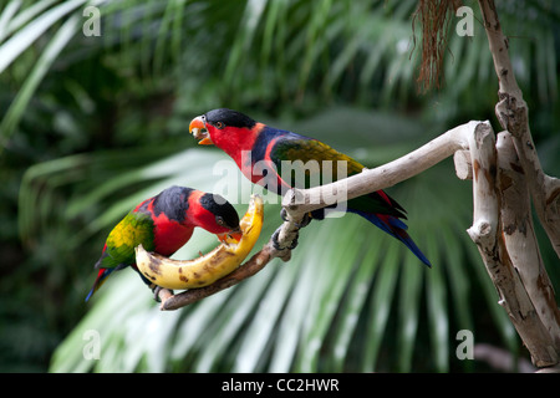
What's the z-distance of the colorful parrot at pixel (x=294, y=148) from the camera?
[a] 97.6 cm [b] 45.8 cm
[a]
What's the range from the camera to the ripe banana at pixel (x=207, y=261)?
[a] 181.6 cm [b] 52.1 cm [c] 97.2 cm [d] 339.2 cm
[c]
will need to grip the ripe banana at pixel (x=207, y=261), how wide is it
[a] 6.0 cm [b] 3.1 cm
[b]
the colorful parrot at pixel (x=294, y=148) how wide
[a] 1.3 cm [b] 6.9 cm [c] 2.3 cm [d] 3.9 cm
[b]
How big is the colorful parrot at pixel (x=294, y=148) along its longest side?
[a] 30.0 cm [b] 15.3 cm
[a]
